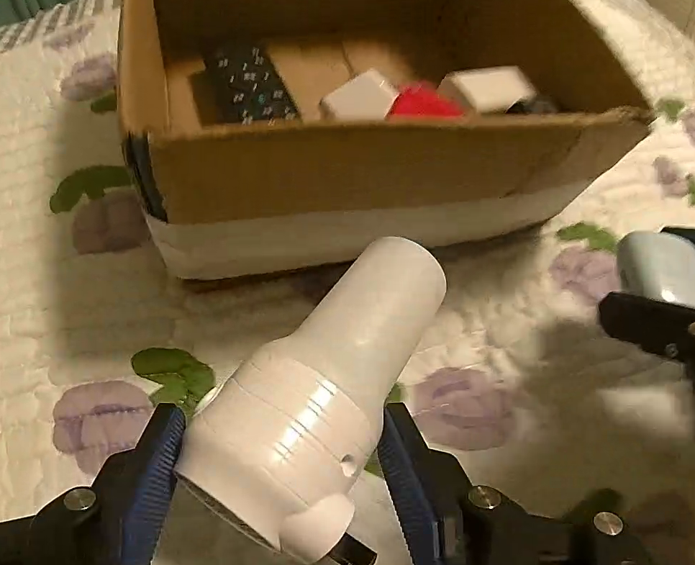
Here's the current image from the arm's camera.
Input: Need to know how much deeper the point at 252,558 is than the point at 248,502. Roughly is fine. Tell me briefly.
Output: The depth of the point at 252,558 exceeds that of the point at 248,502 by 39 millimeters.
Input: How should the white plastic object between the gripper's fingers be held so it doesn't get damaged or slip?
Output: Hold it firmly around its wider body without squeezing too hard, since its smooth, rounded surface could slip.
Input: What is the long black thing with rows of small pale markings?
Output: It looks like a remote control with rows of buttons.
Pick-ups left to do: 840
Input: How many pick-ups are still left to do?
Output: 840 pick-ups
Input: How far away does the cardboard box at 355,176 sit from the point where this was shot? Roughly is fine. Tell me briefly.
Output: In this image, the depth of the cardboard box at 355,176 is roughly 135 millimeters.
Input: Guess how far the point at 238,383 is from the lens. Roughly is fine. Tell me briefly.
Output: In this image, the depth of the point at 238,383 is roughly 102 millimeters.
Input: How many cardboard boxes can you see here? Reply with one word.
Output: One
